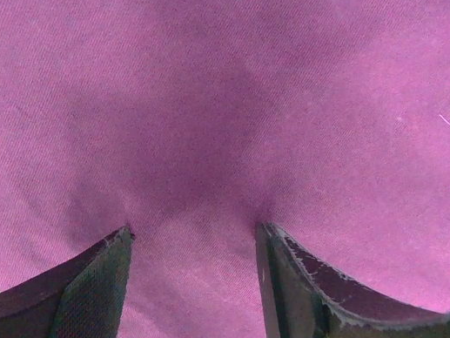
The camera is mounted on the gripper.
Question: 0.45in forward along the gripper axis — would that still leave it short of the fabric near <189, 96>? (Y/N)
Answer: Y

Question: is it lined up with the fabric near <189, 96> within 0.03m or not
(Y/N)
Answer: N

